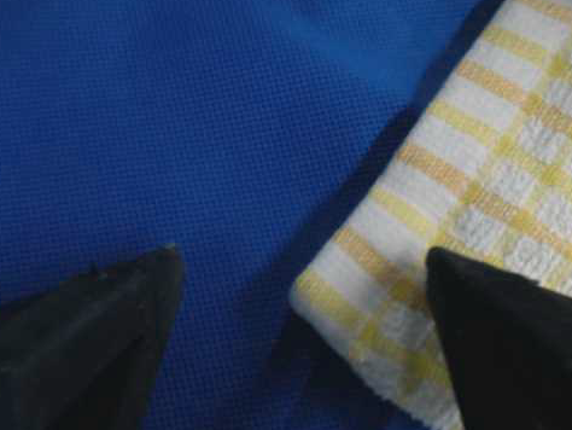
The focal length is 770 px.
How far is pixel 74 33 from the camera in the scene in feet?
0.627

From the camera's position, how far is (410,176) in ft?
0.573

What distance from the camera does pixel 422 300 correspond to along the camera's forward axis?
0.541ft

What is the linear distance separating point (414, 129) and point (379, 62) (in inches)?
0.84

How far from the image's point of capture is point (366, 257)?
16.8 centimetres

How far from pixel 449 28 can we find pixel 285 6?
4.2 centimetres

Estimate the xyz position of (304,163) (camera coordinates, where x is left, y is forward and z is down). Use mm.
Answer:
(-4, 181, -12)

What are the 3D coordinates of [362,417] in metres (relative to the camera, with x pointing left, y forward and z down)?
(-0.016, 0.162, 0.043)

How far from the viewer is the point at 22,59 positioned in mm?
189

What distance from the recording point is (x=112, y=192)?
178 millimetres

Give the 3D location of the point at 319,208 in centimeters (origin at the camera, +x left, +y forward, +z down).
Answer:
(-0.8, 17.8, -0.2)

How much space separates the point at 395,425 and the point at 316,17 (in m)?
0.100

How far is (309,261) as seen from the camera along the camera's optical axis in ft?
0.570

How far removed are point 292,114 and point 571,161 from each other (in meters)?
0.066

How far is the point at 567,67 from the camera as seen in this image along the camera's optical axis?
0.186 metres

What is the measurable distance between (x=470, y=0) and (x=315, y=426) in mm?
113

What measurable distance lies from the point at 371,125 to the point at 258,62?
3.2cm

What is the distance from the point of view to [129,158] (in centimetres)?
18.1
